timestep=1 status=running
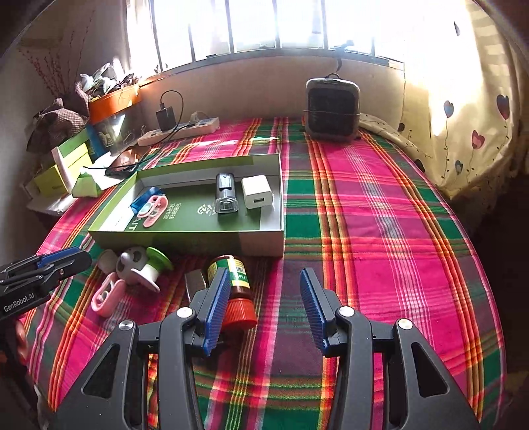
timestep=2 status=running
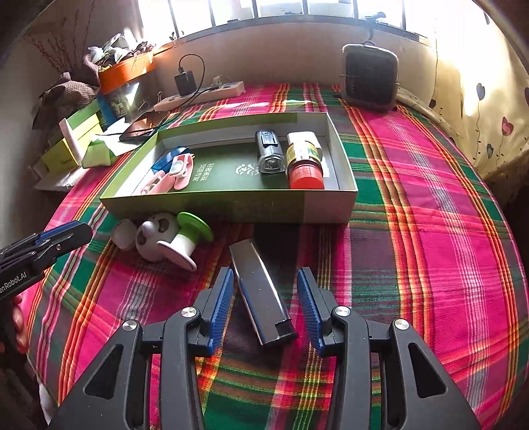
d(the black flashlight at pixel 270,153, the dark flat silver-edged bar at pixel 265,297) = 13.1 cm
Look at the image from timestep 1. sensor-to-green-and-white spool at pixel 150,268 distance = 16.1 cm
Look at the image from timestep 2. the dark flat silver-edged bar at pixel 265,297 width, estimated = 2.1 cm
